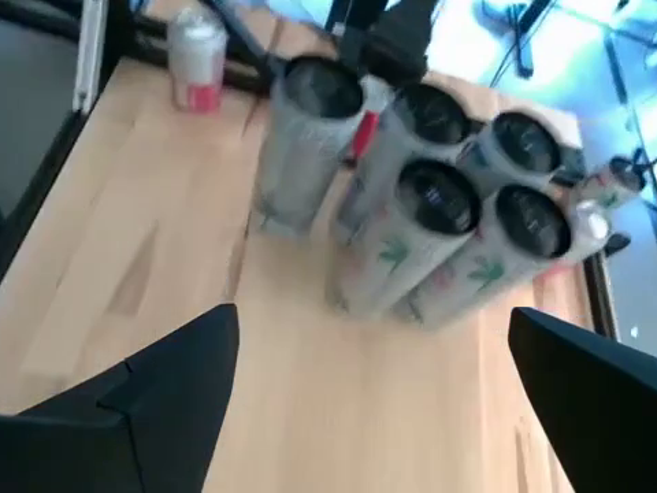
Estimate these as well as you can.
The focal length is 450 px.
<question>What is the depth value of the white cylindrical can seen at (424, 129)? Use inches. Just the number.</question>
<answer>10.8</answer>
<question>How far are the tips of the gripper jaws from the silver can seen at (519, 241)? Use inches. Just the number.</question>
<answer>6.9</answer>
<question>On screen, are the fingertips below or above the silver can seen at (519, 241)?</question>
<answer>below</answer>
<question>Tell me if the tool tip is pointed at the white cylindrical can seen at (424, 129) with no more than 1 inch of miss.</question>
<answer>no</answer>
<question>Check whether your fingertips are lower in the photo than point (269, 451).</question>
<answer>no</answer>
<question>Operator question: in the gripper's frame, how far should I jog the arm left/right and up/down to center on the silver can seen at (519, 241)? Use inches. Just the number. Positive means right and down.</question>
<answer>(3.6, 1.3)</answer>
